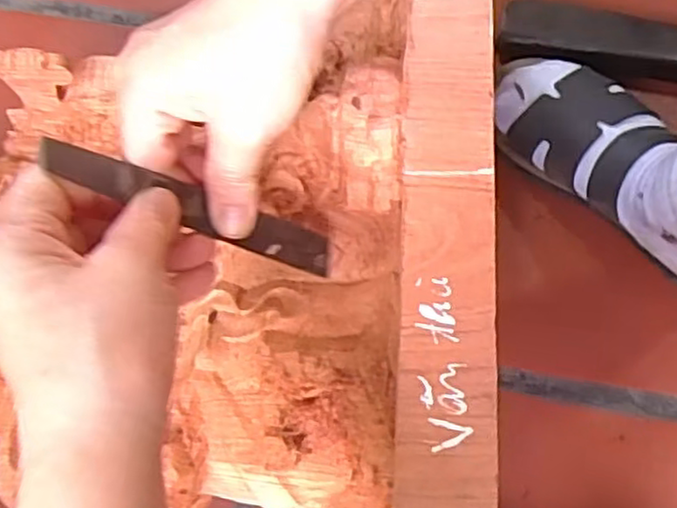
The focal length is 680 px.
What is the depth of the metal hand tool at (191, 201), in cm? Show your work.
Opposite edges: (41, 147), (329, 259)
True size across the line of sight ≈ 13.4 cm
Size in the image = √((329 − 41)² + (259 − 147)²) = 309 px
Depth = focal length × true size ÷ size in the image = 680 × 13.4 ÷ 309 = 29.5 cm
